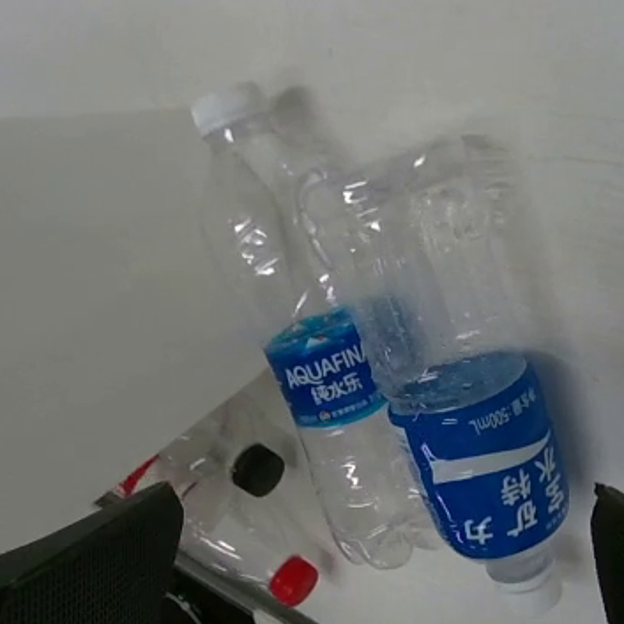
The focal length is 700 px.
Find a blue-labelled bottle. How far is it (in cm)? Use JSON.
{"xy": [407, 227], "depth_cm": 30.6}
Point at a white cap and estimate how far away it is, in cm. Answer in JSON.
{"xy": [234, 103], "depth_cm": 28.3}
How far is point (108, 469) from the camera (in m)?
0.313
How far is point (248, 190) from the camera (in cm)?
29.8
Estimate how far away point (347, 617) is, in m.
0.527
